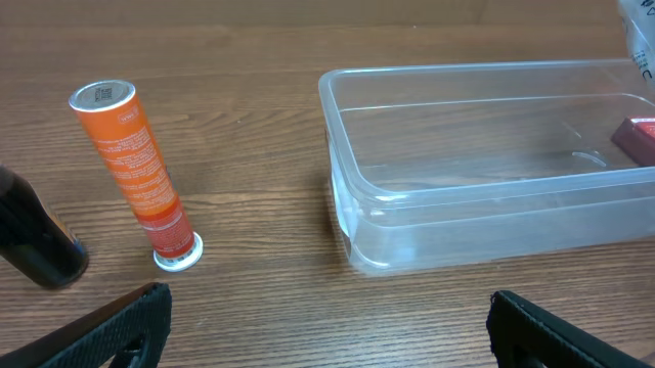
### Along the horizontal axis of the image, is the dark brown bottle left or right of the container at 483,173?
Left

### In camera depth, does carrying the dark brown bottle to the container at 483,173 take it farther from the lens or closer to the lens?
Farther

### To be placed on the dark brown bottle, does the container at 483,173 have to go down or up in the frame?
Down

